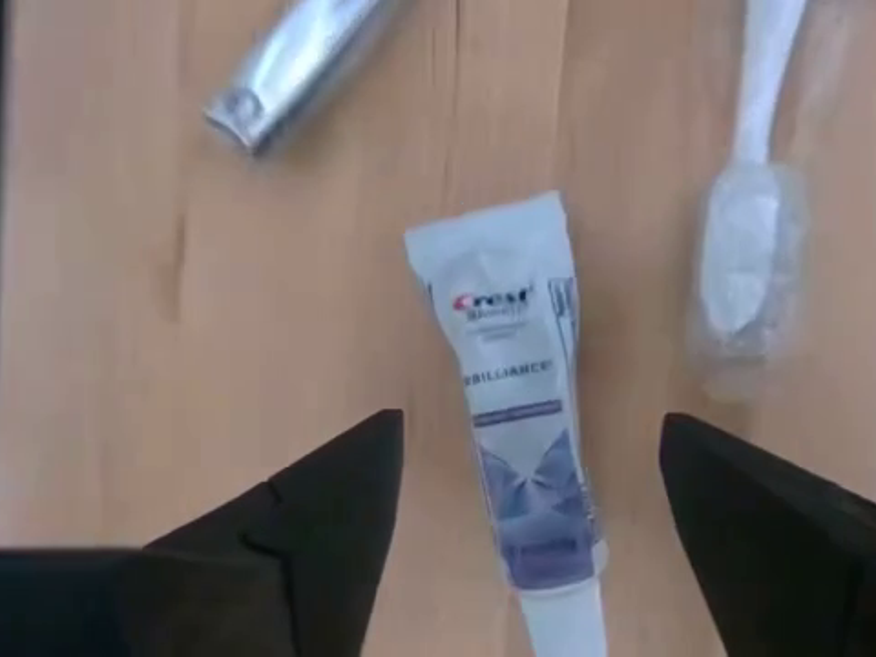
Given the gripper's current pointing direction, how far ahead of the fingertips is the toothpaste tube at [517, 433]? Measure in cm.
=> 0.6cm
